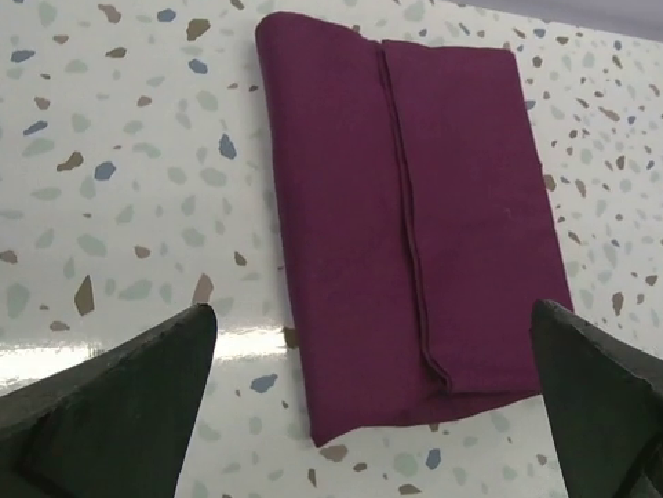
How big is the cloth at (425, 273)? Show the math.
Actual size ≈ 32.4 cm
Edges: (389, 41), (449, 420)
Apparent size = √((449 - 389)² + (420 - 41)²) = 384 px
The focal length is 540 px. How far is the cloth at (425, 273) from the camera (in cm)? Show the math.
Depth = focal length × actual size / apparent size = 540 × 32.4 / 384 = 45.6 cm
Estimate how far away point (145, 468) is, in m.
0.105
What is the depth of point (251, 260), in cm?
40.7
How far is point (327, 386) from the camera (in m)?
0.381
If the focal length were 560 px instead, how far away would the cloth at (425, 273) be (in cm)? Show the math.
Depth = focal length × actual size / apparent size = 560 × 32.4 / 384 = 47.2 cm
